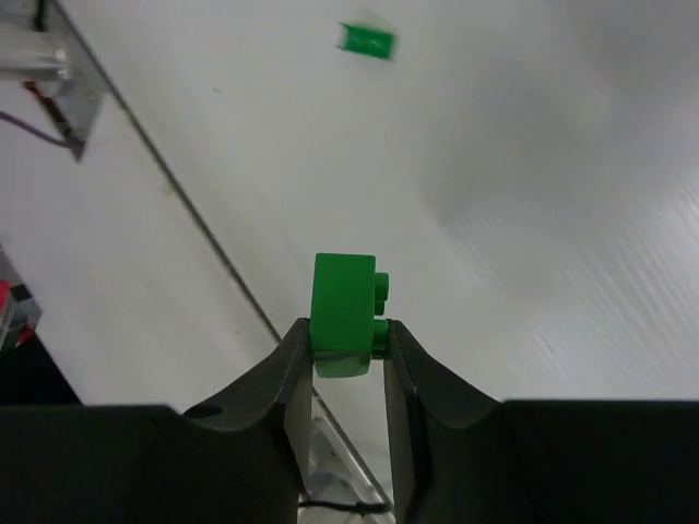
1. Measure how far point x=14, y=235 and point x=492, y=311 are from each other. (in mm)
797 mm
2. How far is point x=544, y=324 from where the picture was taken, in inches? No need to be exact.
11 in
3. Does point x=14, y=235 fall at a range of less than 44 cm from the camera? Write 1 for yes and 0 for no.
0
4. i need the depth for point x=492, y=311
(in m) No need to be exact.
0.31 m
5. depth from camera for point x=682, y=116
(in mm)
215 mm
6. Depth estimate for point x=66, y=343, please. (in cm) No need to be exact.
76 cm
